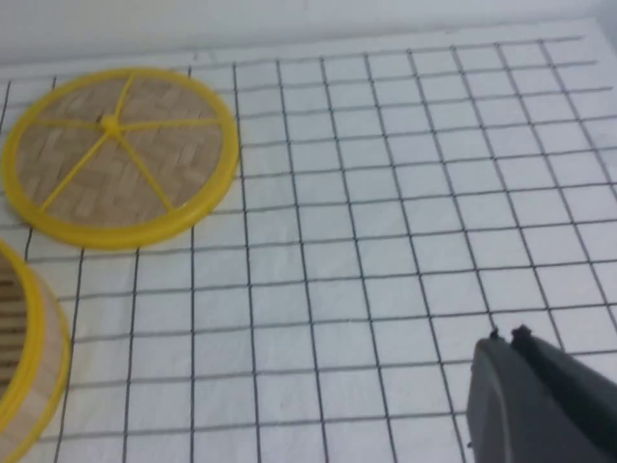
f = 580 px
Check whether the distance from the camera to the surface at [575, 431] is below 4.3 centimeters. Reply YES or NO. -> NO
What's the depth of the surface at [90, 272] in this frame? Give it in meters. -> 0.492 meters
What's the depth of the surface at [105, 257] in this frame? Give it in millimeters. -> 501 millimeters
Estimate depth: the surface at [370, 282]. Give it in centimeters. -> 48.7 centimeters
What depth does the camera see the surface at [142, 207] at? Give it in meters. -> 0.498 meters
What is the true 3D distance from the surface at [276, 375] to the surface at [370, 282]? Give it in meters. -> 0.110 meters
